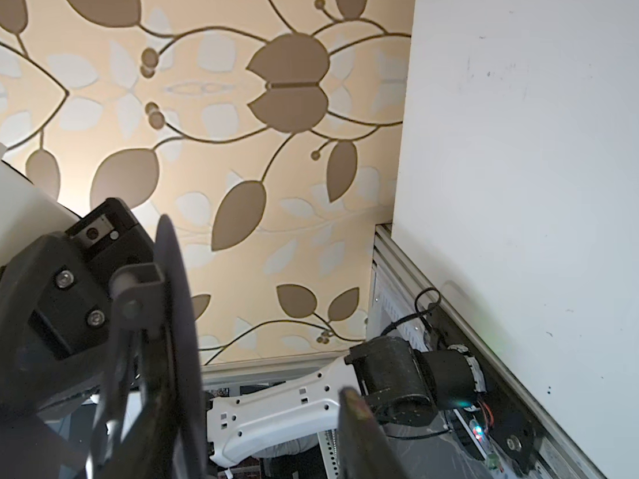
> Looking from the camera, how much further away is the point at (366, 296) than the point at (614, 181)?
By about 52.5 centimetres.
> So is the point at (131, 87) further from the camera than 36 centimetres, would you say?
yes
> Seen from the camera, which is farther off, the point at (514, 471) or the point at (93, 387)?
The point at (514, 471) lies farther out.
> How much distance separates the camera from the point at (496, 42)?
Roughly 43.3 centimetres from the viewpoint.
